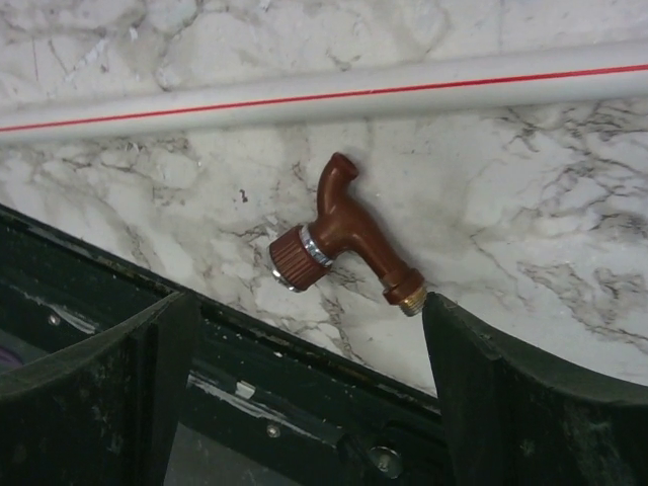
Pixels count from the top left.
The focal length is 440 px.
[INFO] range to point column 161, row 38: 29.0 cm
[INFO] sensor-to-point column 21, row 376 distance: 7.9 cm
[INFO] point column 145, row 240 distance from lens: 35.3 cm
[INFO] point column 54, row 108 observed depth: 32.5 cm
